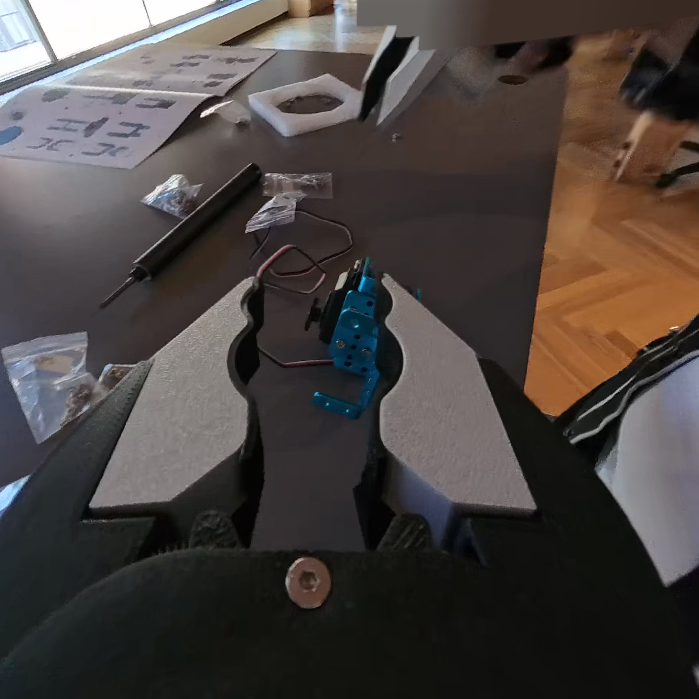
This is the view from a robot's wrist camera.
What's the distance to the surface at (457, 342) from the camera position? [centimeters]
~10.1 centimeters

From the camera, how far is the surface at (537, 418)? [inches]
~3.2 inches

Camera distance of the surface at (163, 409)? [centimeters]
~7.9 centimeters

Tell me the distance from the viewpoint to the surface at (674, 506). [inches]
~6.8 inches

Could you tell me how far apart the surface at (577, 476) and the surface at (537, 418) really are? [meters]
~0.013 meters

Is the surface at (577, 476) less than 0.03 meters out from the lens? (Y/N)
N

